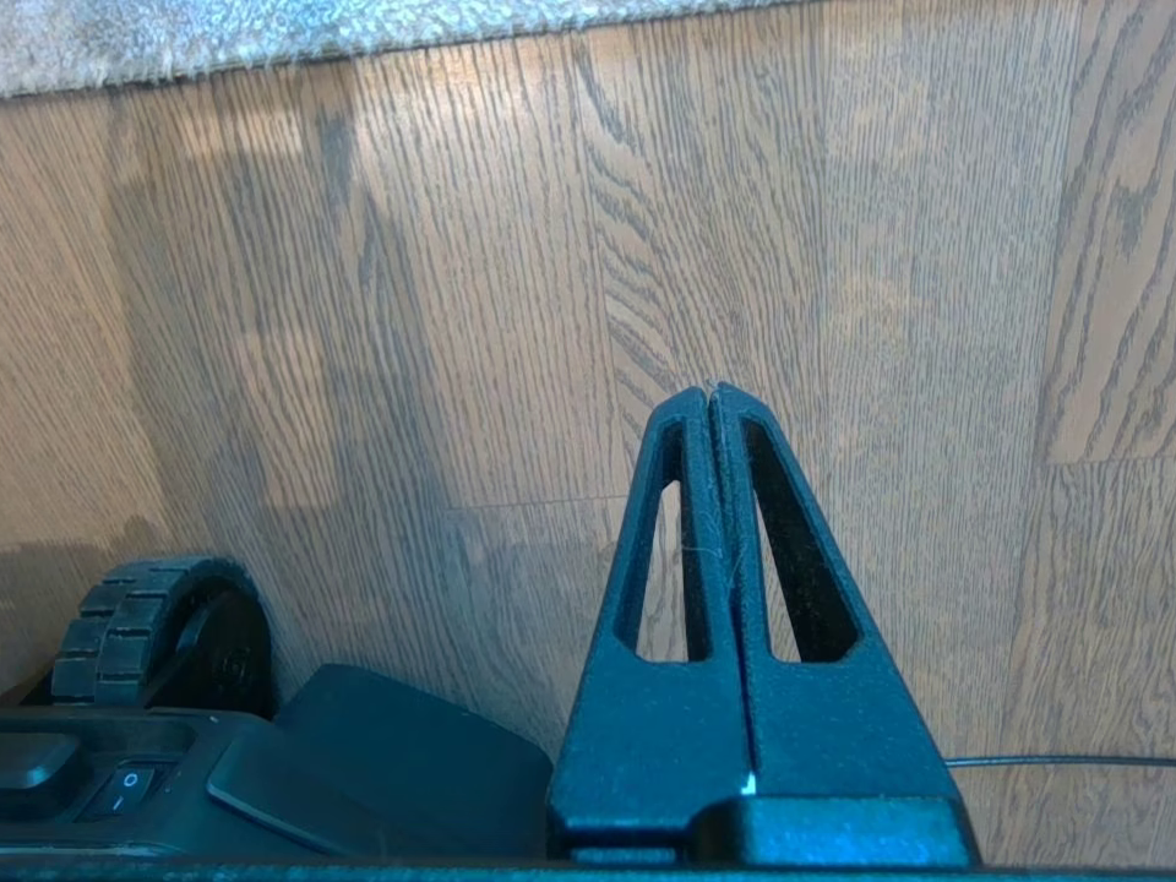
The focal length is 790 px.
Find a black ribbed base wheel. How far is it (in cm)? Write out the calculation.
Position in the image: (167, 647)
Edge pixels: (69, 626), (270, 638)
Size in the image = sqrt((270 - 69)**2 + (638 - 626)**2) = 201 px
Real size ~ 12.2 cm
Depth = focal length * real size / size in the image = 790 * 12.2 / 201 = 48.0 cm
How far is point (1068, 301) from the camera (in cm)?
43.7
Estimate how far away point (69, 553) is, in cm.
54.4
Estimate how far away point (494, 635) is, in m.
0.555
